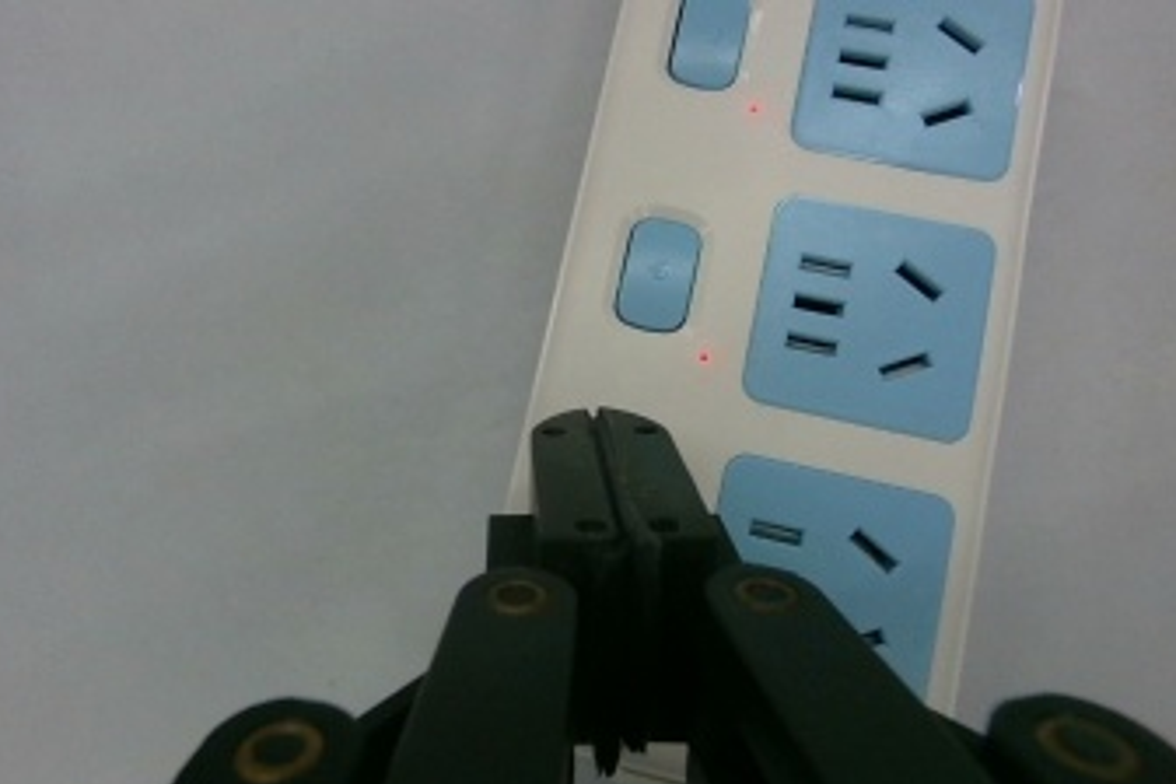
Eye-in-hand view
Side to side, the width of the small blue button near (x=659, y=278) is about 1.2 centimetres.
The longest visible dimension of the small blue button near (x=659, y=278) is 1.8 centimetres.
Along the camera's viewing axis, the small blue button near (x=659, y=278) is 12.1 centimetres out.
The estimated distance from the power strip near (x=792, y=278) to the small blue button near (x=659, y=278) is 2.1 centimetres.
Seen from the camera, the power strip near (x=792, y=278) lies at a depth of 11.9 centimetres.
